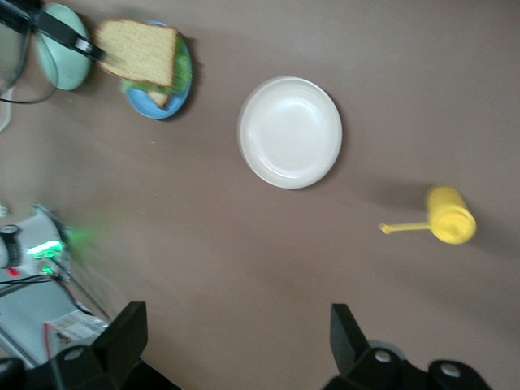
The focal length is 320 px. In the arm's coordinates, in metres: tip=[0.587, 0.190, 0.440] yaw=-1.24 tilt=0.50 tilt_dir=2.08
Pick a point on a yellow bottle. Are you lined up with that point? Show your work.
Yellow bottle: at (452, 223)
Spot straight below the gripper: (373, 183)
Offset right in the picture ≈ 0.114 m
Offset up in the picture ≈ -0.020 m
Picture right, in the arm's axes = (cos(yaw), sin(yaw)) = (cos(-1.24), sin(-1.24)) = (0.325, -0.946)
Picture up, in the arm's axes = (-sin(yaw), cos(yaw)) = (0.946, 0.325)
Move = offset right · picture right + offset up · picture up = 0.114 · (0.325, -0.946) + (-0.020) · (0.946, 0.325) = (0.018, -0.114) m
Goal = tip + move = (0.587, 0.190) + (0.018, -0.114) = (0.605, 0.076) m
Length of the move = √(0.018² + (-0.114)²) = 0.115 m
Lined up (within 0.02 m)? 0.115 ≥ 0.02, so no
